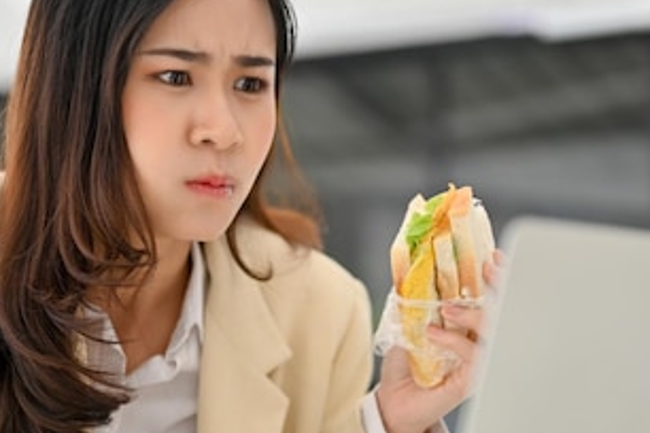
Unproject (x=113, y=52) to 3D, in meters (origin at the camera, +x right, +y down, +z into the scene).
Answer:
(-0.20, -0.15, 1.59)

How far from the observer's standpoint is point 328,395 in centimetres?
184

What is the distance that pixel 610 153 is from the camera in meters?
6.07

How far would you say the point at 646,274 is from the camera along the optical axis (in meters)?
0.99

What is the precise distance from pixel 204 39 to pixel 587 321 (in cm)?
73

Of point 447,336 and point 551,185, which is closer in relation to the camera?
point 447,336

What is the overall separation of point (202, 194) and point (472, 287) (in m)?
0.34

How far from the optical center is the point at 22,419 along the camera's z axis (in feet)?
5.06

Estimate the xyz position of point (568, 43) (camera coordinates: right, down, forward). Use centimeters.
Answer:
(88, -62, 615)

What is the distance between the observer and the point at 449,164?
6.31m

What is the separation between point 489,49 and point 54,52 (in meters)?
4.70

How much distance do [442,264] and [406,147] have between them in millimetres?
4990

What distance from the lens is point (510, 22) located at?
20.0 feet

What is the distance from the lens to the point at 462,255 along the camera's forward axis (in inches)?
54.1

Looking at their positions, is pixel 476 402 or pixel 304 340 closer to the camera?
pixel 476 402

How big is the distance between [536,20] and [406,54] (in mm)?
565

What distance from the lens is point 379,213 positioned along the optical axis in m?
6.37

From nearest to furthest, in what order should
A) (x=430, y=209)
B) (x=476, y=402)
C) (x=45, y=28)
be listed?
(x=476, y=402), (x=430, y=209), (x=45, y=28)

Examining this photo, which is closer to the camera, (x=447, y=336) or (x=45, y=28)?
(x=447, y=336)

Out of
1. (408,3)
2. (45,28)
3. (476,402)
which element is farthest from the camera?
(408,3)

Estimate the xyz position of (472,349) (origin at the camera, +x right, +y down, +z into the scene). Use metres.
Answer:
(0.12, 0.11, 1.41)

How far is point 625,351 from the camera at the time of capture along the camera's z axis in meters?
0.99

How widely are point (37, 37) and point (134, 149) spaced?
16 centimetres
